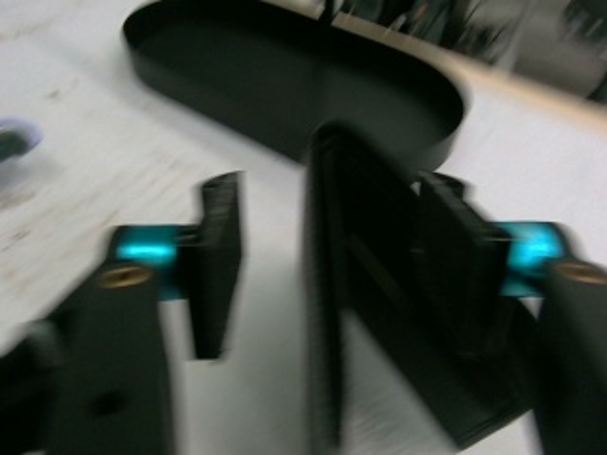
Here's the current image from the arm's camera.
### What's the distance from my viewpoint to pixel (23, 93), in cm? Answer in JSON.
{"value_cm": 31.7}

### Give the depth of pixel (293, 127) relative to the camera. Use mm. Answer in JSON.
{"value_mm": 263}

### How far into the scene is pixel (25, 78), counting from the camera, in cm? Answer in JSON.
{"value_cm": 33.0}

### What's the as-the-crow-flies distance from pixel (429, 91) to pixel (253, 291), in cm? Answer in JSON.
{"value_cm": 22.9}

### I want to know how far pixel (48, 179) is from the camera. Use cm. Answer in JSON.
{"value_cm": 25.9}

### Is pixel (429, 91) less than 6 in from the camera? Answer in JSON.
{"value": false}

